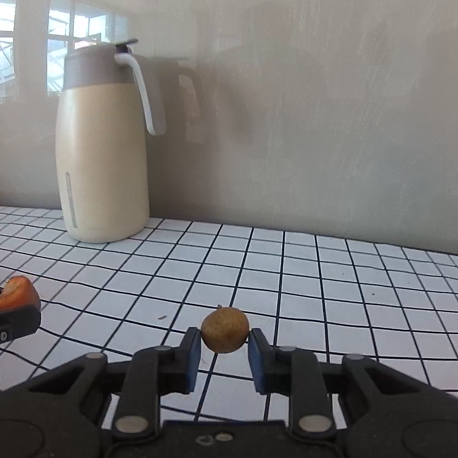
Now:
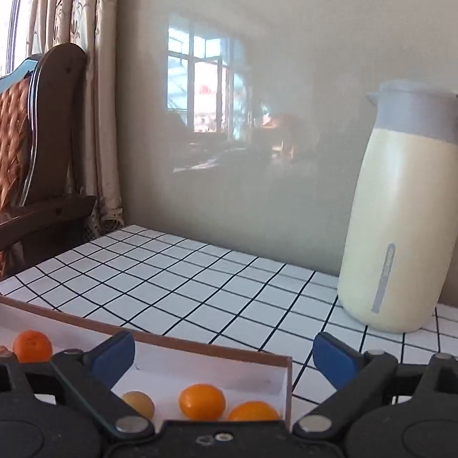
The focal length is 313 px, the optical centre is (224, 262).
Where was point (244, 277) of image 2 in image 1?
[15, 223]
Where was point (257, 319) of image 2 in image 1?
[6, 247]
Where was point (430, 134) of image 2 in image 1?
[86, 83]
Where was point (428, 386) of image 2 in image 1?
on the gripper
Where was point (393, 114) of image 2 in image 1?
[67, 78]
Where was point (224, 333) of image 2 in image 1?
out of view
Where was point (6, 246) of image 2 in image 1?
out of view
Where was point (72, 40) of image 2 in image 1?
out of view
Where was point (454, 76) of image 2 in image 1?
[163, 24]
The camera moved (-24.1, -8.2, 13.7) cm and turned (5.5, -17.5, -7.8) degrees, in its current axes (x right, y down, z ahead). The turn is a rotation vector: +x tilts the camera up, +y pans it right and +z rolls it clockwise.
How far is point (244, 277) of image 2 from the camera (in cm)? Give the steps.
In image 1: (15, 223)
Lens distortion: too large to triangulate
Estimated depth ≈ 44.1 cm
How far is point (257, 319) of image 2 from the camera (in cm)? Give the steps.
In image 1: (6, 247)
Lens distortion: too large to triangulate
Estimated depth ≈ 35.4 cm
